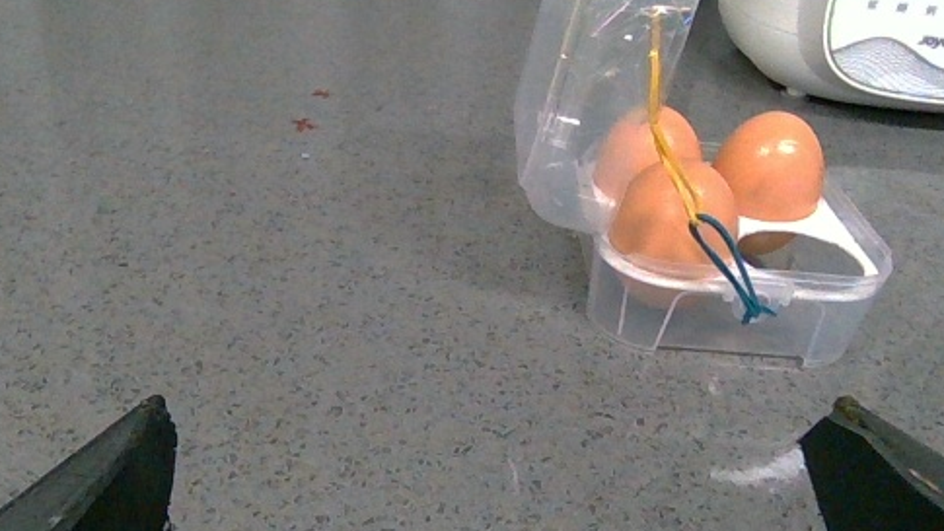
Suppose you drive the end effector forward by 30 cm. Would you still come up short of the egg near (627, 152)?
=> no
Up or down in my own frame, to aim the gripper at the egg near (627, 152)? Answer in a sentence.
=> In the gripper's frame, pointing straight at the egg near (627, 152) requires the gripper to move down.
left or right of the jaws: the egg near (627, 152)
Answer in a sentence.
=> To bring the tool in line with the egg near (627, 152), nudge it right.
